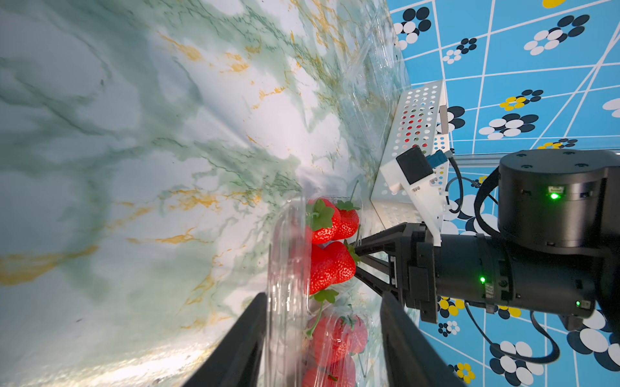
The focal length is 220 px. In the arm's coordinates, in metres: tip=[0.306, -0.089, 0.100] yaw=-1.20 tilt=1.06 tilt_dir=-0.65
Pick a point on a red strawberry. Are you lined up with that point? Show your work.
Red strawberry: at (349, 219)
Going straight down, the gripper lands at: (210, 264)
Offset right in the image ≈ 0.139 m
Offset up in the image ≈ 0.012 m
Image right, in the arm's axes = (cos(yaw), sin(yaw)) = (cos(-1.20), sin(-1.20)) = (0.362, -0.932)
Image up, in the arm's axes = (-sin(yaw), cos(yaw)) = (0.932, 0.362)
Move = offset right × image right + offset up × image up = 0.139 × (0.362, -0.932) + 0.012 × (0.932, 0.362) = (0.062, -0.125) m
Target = tip + move = (0.306, -0.089) + (0.062, -0.125) = (0.368, -0.214) m
Distance to move = √(0.062² + (-0.125)²) = 0.140 m
Lined up (within 0.02 m)? 0.140 ≥ 0.02, so no
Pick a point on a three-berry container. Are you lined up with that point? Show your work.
Three-berry container: at (319, 325)
Going straight down, the gripper lands at: (210, 264)
Offset right in the image ≈ 0.106 m
Offset up in the image ≈ -0.087 m
Image right, in the arm's axes = (cos(yaw), sin(yaw)) = (cos(-1.20), sin(-1.20)) = (0.362, -0.932)
Image up, in the arm's axes = (-sin(yaw), cos(yaw)) = (0.932, 0.362)
Move = offset right × image right + offset up × image up = 0.106 × (0.362, -0.932) + (-0.087) × (0.932, 0.362) = (-0.043, -0.130) m
Target = tip + move = (0.306, -0.089) + (-0.043, -0.130) = (0.263, -0.219) m
Distance to move = √((-0.043)² + (-0.130)²) = 0.137 m
Lined up (within 0.02 m)? 0.137 ≥ 0.02, so no
